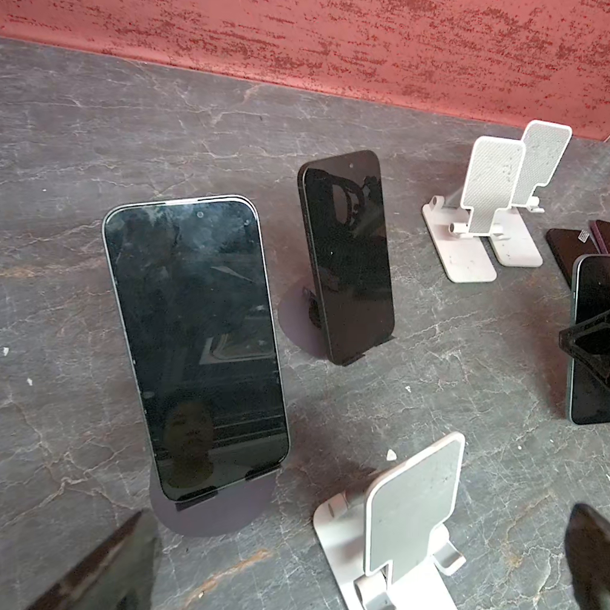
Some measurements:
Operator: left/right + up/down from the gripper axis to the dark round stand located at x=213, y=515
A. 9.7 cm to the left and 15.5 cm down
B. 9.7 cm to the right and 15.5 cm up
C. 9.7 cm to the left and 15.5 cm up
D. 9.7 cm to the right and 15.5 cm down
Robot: A
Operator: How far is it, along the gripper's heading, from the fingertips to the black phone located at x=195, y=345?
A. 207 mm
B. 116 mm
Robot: B
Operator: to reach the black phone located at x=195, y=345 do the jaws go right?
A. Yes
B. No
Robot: B
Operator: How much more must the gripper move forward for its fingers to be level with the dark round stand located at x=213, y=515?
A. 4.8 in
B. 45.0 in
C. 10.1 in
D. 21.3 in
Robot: A
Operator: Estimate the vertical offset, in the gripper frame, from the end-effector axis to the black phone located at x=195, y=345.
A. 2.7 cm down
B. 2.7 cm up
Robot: A
